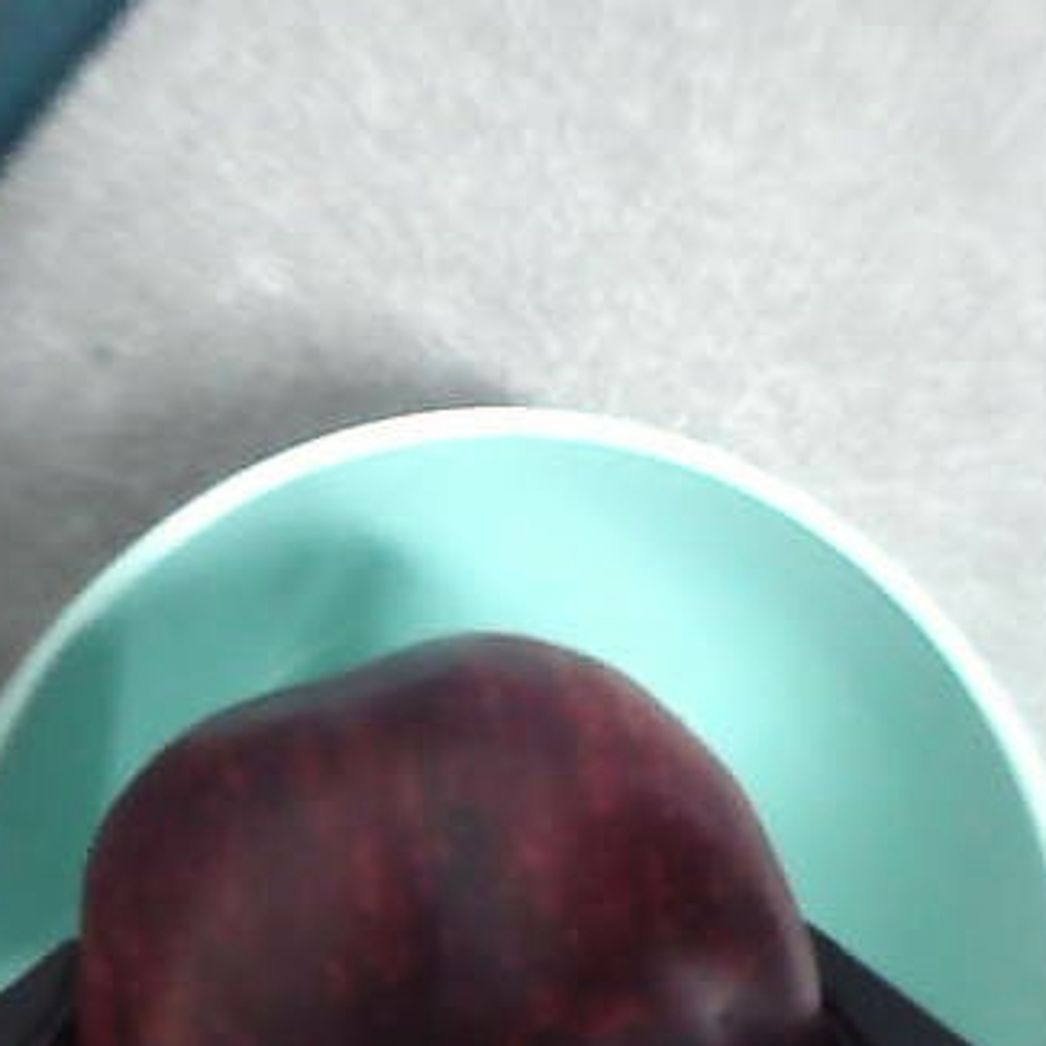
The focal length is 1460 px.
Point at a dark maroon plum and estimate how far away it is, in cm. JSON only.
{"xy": [447, 973], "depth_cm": 9.8}
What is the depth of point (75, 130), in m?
0.217
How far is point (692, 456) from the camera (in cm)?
16.0
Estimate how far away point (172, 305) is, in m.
0.214
